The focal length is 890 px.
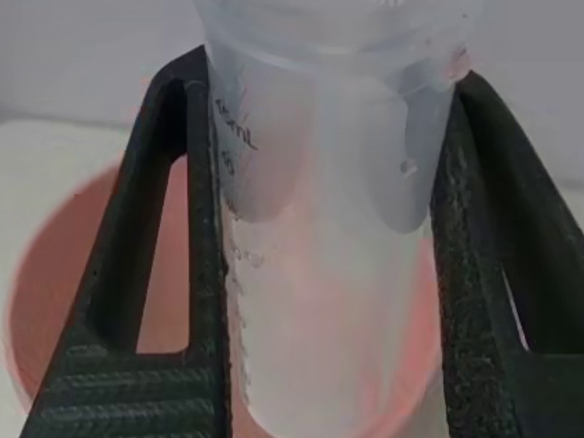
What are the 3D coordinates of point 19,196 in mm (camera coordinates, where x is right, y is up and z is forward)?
(-140, 12, 451)

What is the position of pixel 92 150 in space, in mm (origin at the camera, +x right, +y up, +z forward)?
(-105, 36, 463)

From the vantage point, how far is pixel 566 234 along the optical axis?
0.307 ft

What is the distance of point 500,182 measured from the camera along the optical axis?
0.104 metres

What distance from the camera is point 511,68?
38.5 cm

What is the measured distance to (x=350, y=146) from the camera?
0.347 feet

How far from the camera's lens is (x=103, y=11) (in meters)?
0.401

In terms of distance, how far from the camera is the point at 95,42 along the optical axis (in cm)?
41.7

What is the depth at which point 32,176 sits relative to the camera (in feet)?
1.501

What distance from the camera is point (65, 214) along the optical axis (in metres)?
0.336

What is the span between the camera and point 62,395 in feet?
0.253

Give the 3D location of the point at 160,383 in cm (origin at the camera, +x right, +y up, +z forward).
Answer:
(-1.1, -1.4, 7.8)

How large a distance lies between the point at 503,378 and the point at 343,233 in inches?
1.61
